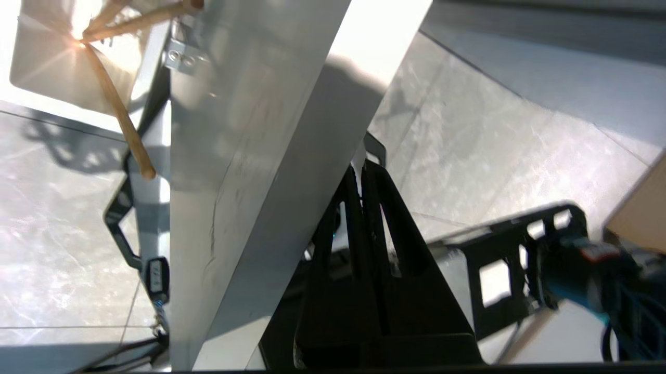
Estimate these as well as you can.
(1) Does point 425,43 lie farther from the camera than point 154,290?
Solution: Yes.
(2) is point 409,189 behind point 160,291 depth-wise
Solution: Yes.
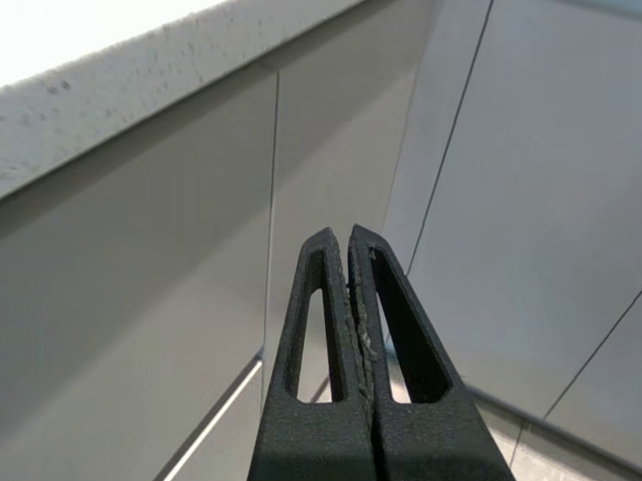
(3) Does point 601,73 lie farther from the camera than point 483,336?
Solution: No.
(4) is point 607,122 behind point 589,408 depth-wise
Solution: No.
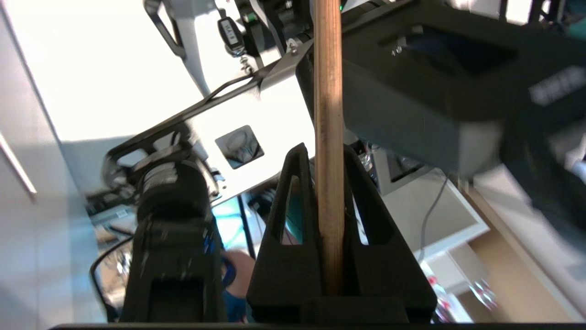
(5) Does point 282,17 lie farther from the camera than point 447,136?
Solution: Yes.
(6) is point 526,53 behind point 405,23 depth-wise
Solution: No.
